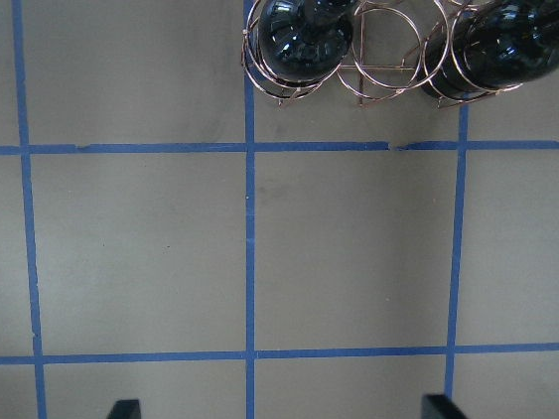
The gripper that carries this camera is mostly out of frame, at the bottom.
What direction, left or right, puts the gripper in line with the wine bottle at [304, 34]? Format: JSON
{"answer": "right"}
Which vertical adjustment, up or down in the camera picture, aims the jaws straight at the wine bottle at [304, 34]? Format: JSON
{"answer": "up"}
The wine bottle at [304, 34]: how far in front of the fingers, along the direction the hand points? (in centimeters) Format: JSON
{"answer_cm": 17.2}
